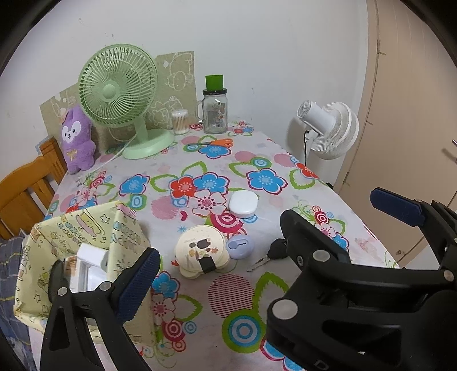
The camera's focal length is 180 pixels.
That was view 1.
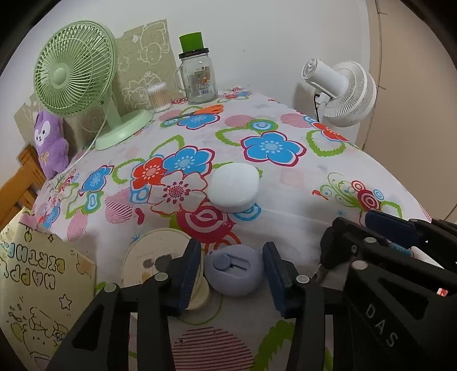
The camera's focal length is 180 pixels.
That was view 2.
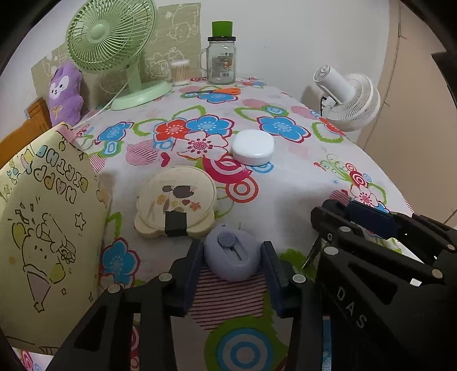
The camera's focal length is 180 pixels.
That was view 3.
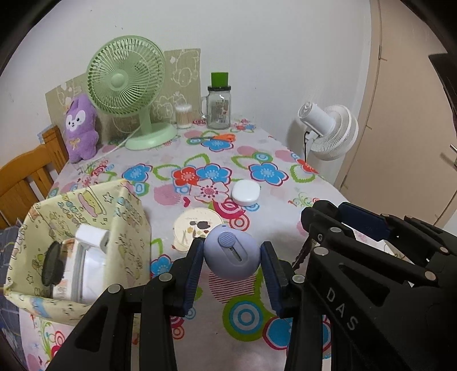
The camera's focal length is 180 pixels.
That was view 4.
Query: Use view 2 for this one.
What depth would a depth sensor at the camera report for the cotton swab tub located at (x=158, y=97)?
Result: ~14.8 in
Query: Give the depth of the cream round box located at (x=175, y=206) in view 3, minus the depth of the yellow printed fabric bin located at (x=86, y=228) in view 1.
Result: -1.5 in
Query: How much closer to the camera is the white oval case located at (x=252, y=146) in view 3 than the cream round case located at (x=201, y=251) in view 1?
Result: 1.8 in
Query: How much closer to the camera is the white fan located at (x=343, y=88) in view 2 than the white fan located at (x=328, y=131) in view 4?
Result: 8.3 in
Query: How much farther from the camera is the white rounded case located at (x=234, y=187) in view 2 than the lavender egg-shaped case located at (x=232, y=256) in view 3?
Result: 1.6 in
